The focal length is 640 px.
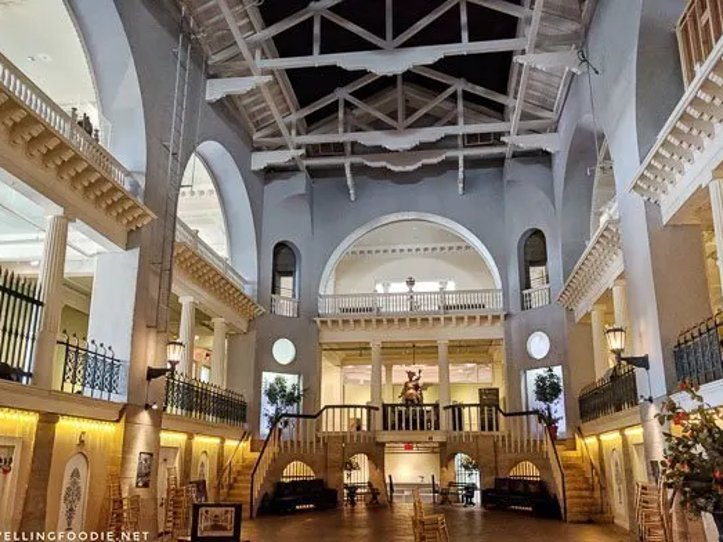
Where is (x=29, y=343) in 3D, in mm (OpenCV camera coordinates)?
(-4529, 991, 8781)

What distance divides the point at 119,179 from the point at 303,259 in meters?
9.53

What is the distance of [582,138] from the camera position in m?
15.4

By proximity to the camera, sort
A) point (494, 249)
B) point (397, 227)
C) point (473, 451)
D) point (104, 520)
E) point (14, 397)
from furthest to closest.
point (397, 227) → point (494, 249) → point (473, 451) → point (104, 520) → point (14, 397)

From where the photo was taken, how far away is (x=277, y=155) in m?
18.1

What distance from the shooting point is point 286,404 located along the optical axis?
1818 cm

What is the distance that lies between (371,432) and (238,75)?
32.6 feet

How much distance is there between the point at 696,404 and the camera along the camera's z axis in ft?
27.8

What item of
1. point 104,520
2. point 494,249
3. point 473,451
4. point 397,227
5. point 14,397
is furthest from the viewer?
point 397,227

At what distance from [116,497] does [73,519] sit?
0.69 m

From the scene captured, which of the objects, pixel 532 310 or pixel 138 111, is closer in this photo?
pixel 138 111

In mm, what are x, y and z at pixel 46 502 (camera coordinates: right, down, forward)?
(-4245, 3119, 8663)

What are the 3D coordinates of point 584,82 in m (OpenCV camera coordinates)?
(4.85, -4.11, 13.96)

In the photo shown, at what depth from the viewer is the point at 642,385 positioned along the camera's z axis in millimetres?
10243

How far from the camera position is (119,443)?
34.4ft

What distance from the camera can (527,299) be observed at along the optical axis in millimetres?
19374

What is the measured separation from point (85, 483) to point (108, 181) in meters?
4.64

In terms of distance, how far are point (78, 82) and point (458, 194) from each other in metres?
11.6

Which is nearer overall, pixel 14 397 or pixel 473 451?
pixel 14 397

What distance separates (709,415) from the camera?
4964 millimetres

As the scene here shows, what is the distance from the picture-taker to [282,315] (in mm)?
19524

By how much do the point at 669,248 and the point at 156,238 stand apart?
891 cm

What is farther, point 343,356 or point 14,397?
point 343,356
